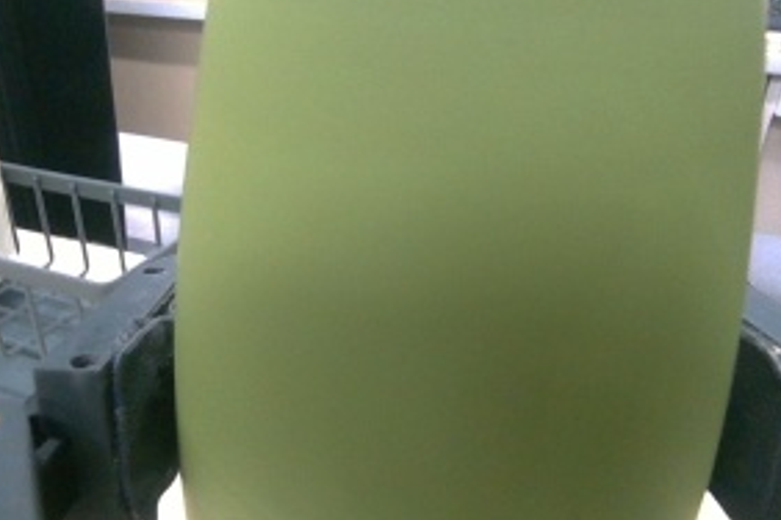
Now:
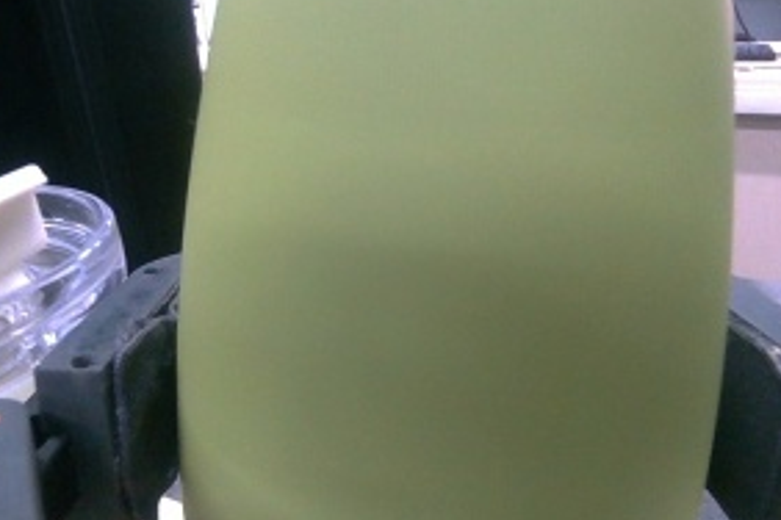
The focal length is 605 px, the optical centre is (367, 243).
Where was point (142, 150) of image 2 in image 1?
[38, 49]
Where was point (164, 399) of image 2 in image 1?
on the gripper
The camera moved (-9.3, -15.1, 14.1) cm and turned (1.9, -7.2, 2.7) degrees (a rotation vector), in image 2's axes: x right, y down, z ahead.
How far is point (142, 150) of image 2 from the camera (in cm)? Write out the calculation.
In image 1: (38, 49)
Lens distortion: small
Corrected for the turn = (38, 49) rotated by (-1.9, 7.2, -2.7) degrees = (126, 94)
Disparity in y = 94 - 150 = -56 px
Pixels from centre = 94 - 243 = -149 px
Depth = (focal length * move down - pixels from centre * move ahead) / disparity = (605 * (-15.1) - (-149) * 14.1) / (-56) = (-9135.5 - (-2100.9)) / (-56) = -7034.6 / (-56) = 125.6 cm
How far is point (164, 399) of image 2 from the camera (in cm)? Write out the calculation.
In image 1: it moves with the camera, so can't triangulate
Depth: about 7.8 cm
